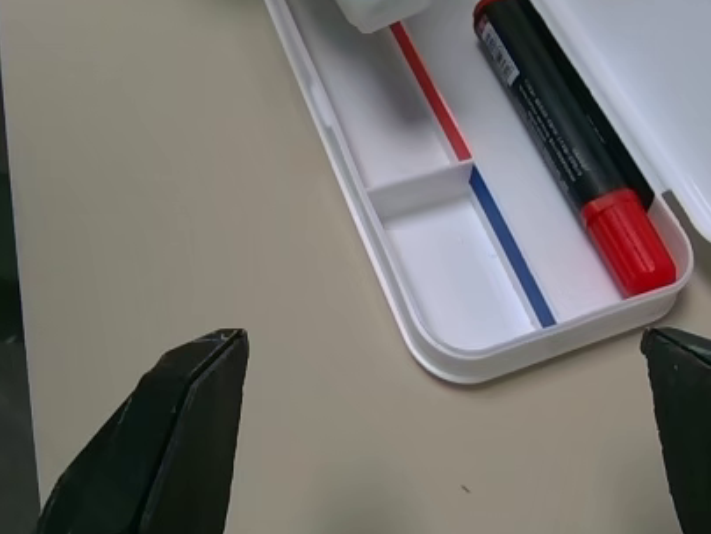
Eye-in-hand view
Which one is farther, camera-wise: the spot at (111, 292) or the spot at (566, 490)?
=> The spot at (111, 292)
Please give distance of the spot at (367, 13) from the spot at (566, 490). (Unit: centimetres)
=> 13.7 cm
From where this photo was taken, how far away is the spot at (552, 403)? (Unit: centimetres)
=> 18.7 cm
Compare the spot at (706, 230) with the spot at (83, 95): which one is closer to the camera?
=> The spot at (706, 230)
If I'm looking through this camera, how far away is the spot at (343, 223)? (Unit: centimetres)
=> 21.7 cm
how far away is the spot at (367, 13) from the camera in this shot
(Unit: centimetres)
=> 19.1 cm
